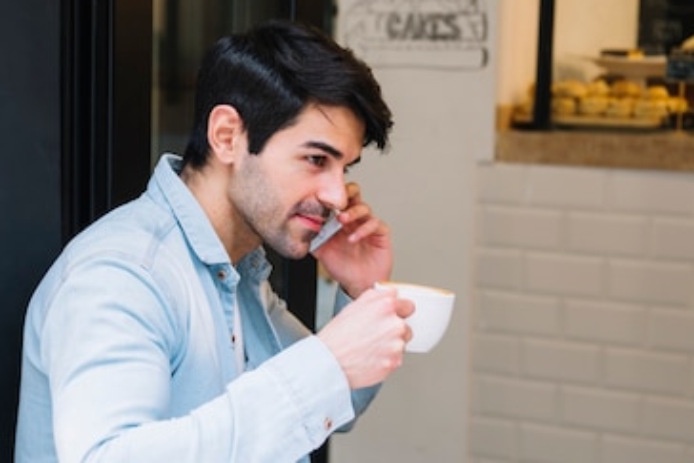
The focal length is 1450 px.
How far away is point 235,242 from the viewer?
205 centimetres

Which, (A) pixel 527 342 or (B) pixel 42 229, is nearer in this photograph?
(B) pixel 42 229

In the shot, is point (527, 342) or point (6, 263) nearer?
point (6, 263)

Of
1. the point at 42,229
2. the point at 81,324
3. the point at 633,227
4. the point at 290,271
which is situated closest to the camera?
the point at 81,324

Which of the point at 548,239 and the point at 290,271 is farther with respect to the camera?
the point at 548,239

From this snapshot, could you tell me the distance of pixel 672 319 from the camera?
13.1ft

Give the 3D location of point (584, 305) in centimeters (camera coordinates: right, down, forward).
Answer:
(68, 21, 412)

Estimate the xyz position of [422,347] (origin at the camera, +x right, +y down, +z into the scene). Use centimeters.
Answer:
(9, 15, 181)

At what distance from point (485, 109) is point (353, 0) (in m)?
0.54

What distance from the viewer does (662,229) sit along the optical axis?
3985mm

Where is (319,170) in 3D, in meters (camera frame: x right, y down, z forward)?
(-0.04, -0.08, 1.97)

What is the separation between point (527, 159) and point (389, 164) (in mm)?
430

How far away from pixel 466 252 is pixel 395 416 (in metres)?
0.56

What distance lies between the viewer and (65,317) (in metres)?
1.72

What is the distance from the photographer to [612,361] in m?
4.09

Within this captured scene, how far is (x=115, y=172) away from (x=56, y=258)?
16cm

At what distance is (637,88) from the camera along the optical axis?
4.21 metres

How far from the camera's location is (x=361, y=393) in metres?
2.32

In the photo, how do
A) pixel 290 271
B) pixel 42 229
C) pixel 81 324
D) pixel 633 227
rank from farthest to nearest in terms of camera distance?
pixel 633 227, pixel 290 271, pixel 42 229, pixel 81 324

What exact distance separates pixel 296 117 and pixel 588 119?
2.36 meters

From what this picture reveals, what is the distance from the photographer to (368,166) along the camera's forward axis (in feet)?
14.3

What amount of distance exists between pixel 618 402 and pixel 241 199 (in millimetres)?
2348

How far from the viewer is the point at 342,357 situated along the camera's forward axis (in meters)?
1.69
